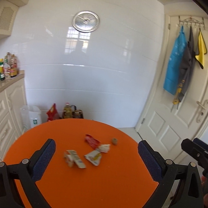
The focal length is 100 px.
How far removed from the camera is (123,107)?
57.82 inches

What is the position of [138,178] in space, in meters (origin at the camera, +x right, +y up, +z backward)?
(0.146, -0.290, -0.298)

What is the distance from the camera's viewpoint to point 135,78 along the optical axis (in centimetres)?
125.7

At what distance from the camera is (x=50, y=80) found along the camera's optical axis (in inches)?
43.10

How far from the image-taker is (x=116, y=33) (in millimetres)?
939

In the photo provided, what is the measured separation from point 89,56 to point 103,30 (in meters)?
0.362

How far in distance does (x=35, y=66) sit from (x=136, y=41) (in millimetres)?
1282

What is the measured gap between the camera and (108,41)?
989 mm

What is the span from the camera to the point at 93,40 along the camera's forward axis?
3.148 feet

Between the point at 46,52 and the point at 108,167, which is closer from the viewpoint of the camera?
the point at 108,167

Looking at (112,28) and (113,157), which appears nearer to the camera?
(113,157)

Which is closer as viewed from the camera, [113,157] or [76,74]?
[113,157]

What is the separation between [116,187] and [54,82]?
1.231 metres

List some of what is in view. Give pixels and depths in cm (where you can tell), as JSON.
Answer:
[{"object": "red wrapper", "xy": [91, 140]}, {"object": "white-and-yellow packet", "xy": [94, 158]}, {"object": "round metal disc", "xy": [85, 21]}, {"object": "door", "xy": [188, 112]}, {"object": "round orange table", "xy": [79, 184]}, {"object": "small brown ball", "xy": [114, 140], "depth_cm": 46.7}]

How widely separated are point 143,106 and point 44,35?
5.579 ft

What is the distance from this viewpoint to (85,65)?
1.097 metres

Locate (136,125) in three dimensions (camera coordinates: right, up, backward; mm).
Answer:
(578, -370, -1684)

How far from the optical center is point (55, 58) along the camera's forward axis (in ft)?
3.240
